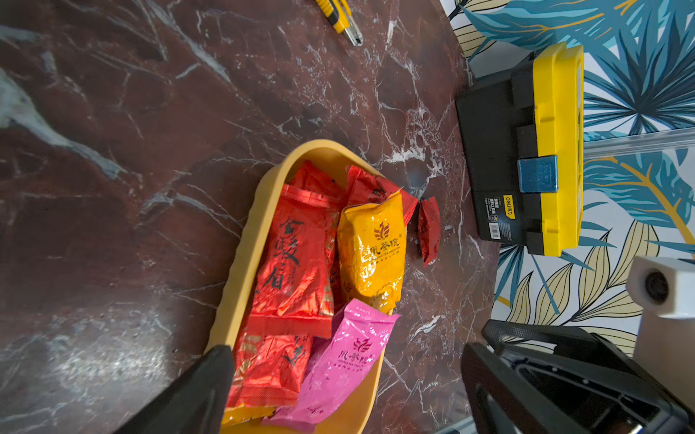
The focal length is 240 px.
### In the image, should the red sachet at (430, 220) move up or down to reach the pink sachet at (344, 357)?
down

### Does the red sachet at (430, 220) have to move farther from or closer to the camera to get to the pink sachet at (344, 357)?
closer

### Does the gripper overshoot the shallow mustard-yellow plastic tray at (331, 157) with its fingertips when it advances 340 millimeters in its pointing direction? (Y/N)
Y

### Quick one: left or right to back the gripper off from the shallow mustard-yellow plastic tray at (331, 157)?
right

